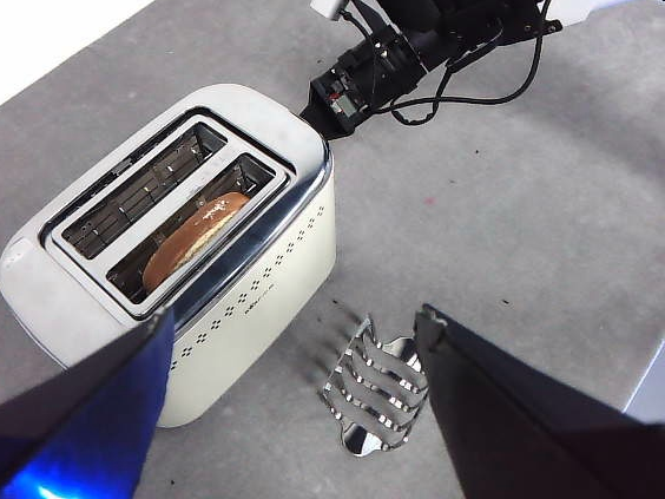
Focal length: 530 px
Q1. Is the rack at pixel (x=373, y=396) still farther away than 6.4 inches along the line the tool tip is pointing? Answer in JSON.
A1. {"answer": true}

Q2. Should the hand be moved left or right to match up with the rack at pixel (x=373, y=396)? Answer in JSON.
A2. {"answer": "right"}

